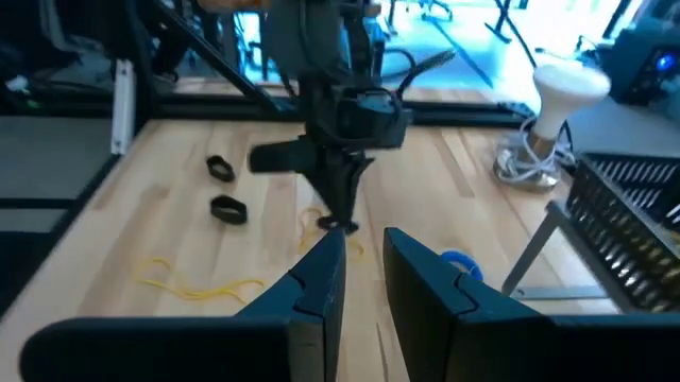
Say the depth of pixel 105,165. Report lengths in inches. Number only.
20.3
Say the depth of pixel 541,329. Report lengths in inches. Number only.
1.6
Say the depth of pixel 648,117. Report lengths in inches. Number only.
105.5
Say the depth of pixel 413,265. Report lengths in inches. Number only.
3.1
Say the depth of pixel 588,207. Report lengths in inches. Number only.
10.1
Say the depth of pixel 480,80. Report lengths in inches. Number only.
115.0
